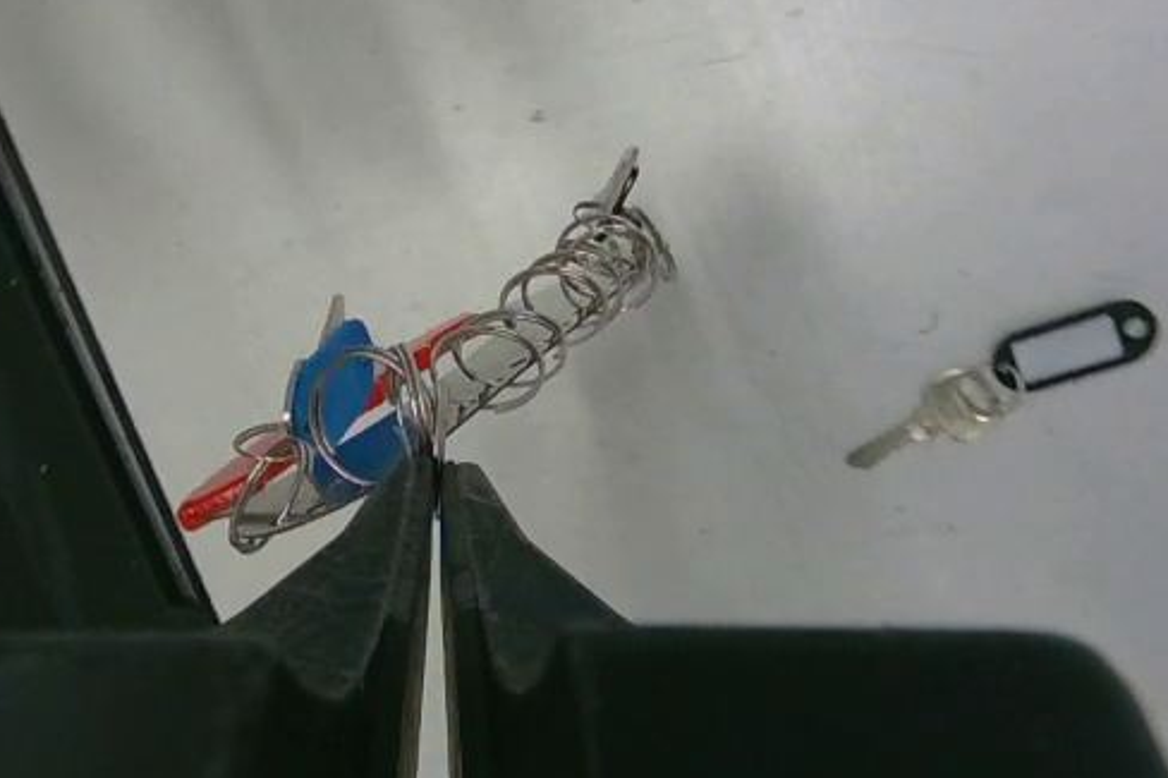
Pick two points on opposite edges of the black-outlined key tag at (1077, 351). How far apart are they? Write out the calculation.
Actual size: about 2.0 cm
Opposite edges: (1067, 317), (1084, 375)
Apparent size = sqrt((1084 - 1067)^2 + (375 - 317)^2) = 60 px
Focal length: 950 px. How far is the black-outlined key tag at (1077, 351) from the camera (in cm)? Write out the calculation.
Distance = focal length * actual size / apparent size = 950 * 2.0 / 60 = 31.7 cm
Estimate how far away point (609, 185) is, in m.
0.342
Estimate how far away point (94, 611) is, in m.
0.453
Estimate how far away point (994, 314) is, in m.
0.312
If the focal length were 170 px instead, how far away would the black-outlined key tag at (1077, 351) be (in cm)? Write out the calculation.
Distance = focal length * actual size / apparent size = 170 * 2.0 / 60 = 5.7 cm
